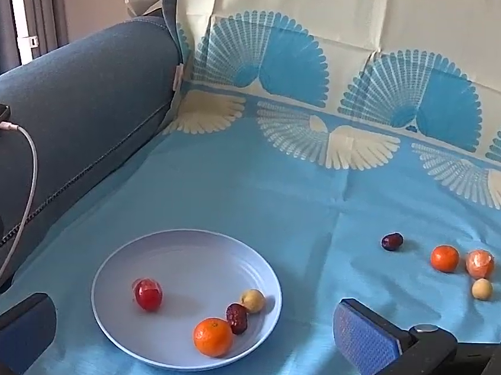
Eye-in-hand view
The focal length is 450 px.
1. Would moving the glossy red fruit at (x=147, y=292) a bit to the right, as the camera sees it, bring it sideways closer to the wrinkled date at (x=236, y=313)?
yes
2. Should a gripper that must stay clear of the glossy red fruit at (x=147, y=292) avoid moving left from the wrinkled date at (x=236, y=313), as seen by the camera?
yes
